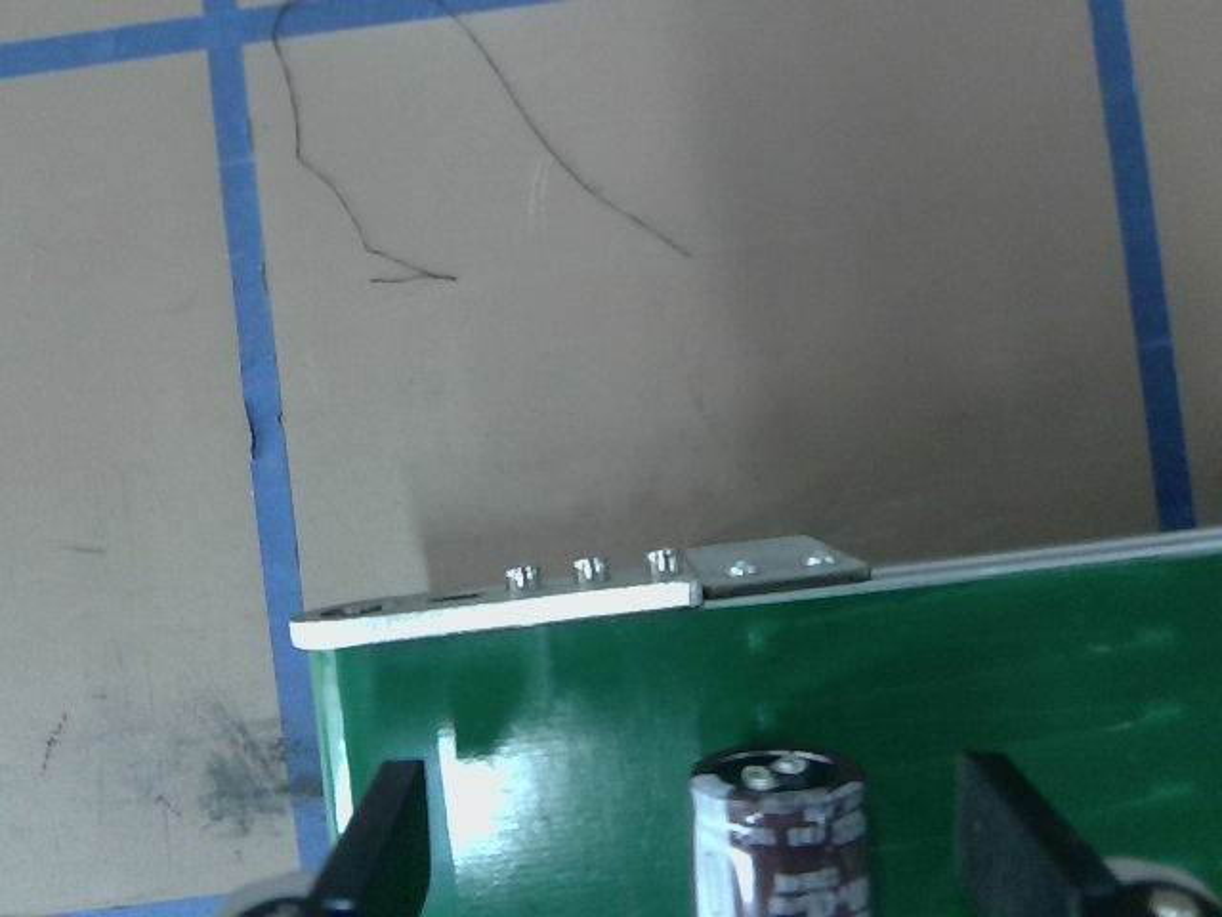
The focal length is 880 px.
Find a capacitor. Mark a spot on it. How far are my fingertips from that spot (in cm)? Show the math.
Where the fingertips would meet: at (684, 779), depth ≈ 16.0 cm
Capacitor: at (781, 835), depth ≈ 16.1 cm
Forward = object depth − fingertip depth = 16.1 − 16.0 = 0.1 cm
Right of the fingertips ≈ 1.8 cm
Down from the fingertips ≈ 1.1 cm
Distance = √(forward² + right² + down²) = √(0.1² + 1.8² + 1.1²) = 2.1 cm
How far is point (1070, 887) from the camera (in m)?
0.110
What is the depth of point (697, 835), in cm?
17.0
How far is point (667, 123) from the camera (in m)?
0.243
